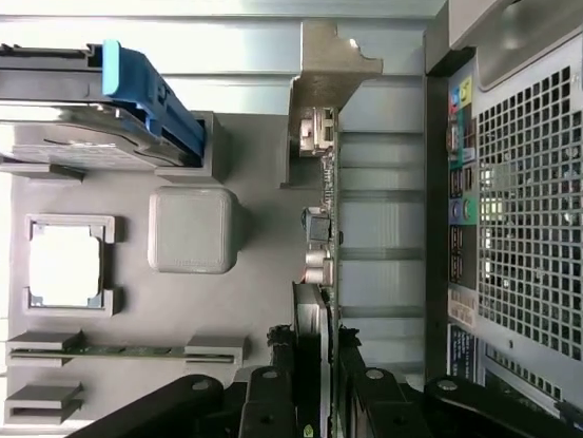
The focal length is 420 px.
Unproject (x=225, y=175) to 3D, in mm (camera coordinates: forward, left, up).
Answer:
(270, 43, 28)

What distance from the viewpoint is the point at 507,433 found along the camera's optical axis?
84 mm

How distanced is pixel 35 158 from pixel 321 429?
0.198m

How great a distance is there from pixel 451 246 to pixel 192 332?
0.177 m

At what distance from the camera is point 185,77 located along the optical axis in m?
0.283

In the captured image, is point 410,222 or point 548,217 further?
point 410,222

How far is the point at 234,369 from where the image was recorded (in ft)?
0.837

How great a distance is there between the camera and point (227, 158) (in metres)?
0.268

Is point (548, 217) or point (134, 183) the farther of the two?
point (134, 183)

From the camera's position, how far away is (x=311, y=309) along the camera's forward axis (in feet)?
0.465

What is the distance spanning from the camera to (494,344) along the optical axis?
0.208 meters

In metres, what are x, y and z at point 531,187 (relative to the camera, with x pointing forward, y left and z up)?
(0.179, -0.104, 0.014)

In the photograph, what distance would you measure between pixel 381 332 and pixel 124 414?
0.221 meters

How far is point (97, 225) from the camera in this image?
262 mm

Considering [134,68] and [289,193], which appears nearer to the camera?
[134,68]

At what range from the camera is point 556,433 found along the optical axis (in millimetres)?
81

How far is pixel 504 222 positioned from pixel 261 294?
0.499 ft

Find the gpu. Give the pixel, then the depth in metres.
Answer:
(318,227), 0.150 metres
